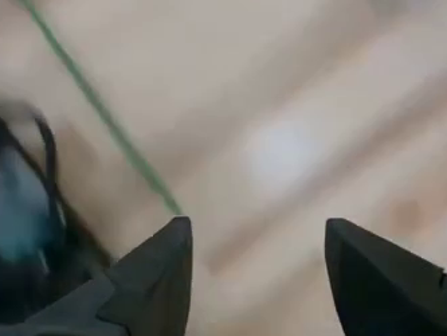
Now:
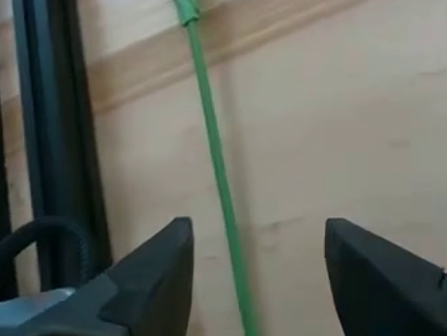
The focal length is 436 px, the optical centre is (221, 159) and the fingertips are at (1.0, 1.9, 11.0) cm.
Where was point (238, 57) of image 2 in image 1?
[53, 1]
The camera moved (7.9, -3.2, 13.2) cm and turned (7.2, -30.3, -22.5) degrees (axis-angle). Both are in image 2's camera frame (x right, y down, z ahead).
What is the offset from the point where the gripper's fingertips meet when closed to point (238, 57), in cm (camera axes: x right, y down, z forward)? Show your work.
Match in image 1: (53, 1)
Lens distortion: small
Corrected for the turn = (53, 1) rotated by (-7.2, 30.3, 22.5) degrees = (346, 59)
Shift in x = 346 − 238 = 108 px
Pixels from centre = 346 − 221 = 125 px
Depth = (focal length × move right − pixels from centre × move ahead) ÷ shift = (436 × 7.9 − 125 × 13.2) ÷ 108 = (3444.4 − 1650) ÷ 108 = 1794.4 ÷ 108 = 16.6 cm
Right of the camera = (x − centre x) × depth ÷ focal length = (238 − 221) × 16.6 ÷ 436 = 0.6 cm
Down from the camera = (y − centre y) × depth ÷ focal length = (57 − 159) × 16.6 ÷ 436 = -3.9 cm
From the fingertips = (right, down, depth) − fingertips = (0.6, -3.9, 16.6) − (1.0, 1.9, 11.0) = (-0.4, -5.8, 5.6) cm
Between the fingers? no
